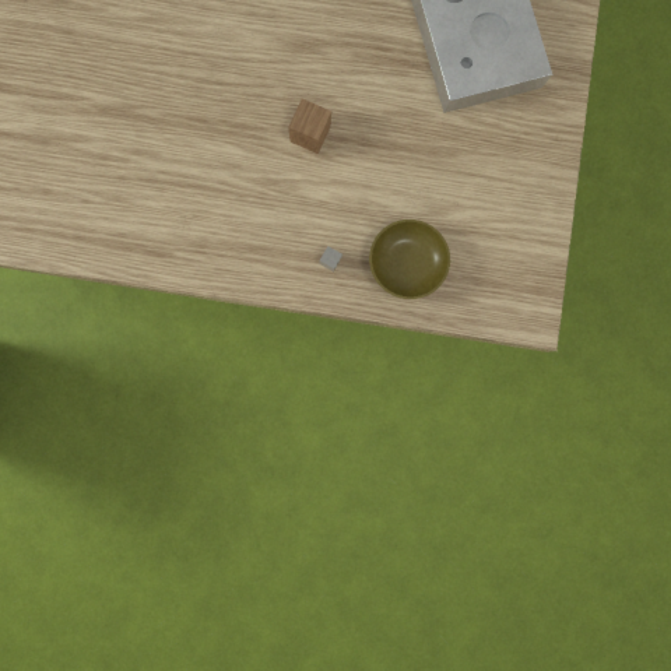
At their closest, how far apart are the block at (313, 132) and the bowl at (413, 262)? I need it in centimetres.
12.2
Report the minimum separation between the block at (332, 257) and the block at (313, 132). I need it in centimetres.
11.7
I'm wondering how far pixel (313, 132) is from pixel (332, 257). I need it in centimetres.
14.2
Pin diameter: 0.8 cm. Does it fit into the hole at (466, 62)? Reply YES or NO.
YES
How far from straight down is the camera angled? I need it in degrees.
5
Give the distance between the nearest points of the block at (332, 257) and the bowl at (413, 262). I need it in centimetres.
3.1
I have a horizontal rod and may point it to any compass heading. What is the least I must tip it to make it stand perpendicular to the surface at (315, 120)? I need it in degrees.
90
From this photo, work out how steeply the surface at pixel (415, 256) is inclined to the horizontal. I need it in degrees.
0
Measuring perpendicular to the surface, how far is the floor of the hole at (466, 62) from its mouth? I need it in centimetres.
0.8
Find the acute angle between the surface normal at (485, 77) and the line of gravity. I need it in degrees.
0
